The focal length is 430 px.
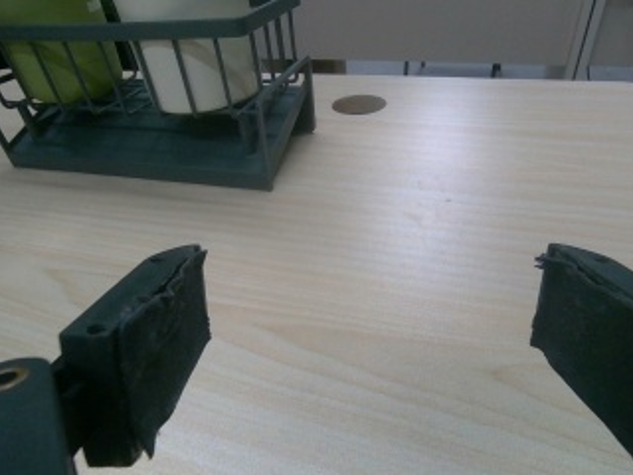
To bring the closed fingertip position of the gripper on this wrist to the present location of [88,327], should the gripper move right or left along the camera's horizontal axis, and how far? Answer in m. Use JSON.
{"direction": "left", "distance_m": 0.046}

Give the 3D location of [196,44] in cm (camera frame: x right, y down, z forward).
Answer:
(-6.9, -11.1, 24.8)

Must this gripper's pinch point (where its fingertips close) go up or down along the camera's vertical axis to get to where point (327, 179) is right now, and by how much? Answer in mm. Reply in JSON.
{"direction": "up", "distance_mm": 48}

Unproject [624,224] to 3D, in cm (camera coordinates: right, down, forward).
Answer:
(16.7, -0.7, 22.6)

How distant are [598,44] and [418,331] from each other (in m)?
1.512

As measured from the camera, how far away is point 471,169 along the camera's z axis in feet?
0.940

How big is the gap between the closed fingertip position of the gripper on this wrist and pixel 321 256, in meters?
0.117

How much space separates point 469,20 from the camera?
54.69 inches

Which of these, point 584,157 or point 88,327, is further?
point 584,157

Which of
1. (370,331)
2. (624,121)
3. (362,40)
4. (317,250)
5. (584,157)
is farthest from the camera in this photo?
(362,40)

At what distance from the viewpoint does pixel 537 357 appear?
16.7 centimetres

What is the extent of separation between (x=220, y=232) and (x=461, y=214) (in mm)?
141

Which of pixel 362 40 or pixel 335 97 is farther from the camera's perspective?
pixel 362 40

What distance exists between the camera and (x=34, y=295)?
0.225 m

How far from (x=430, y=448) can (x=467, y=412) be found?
0.020m

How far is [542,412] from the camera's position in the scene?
0.490ft

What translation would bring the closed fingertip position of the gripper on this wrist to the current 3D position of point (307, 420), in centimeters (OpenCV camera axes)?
(-1.6, 5.8, 4.4)

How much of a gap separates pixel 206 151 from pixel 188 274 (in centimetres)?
23.1

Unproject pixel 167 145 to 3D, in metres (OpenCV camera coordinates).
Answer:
(-0.107, -0.066, 0.311)

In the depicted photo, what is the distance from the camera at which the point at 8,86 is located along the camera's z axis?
0.540 meters

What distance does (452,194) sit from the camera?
0.264 m

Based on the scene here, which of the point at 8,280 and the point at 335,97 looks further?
the point at 335,97

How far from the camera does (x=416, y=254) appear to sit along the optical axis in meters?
0.222

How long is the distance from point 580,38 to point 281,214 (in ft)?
4.779

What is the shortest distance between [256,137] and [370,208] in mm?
96

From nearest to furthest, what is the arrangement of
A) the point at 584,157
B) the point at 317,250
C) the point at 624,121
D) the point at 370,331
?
the point at 370,331 < the point at 317,250 < the point at 584,157 < the point at 624,121

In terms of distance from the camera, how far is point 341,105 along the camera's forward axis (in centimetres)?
39.8
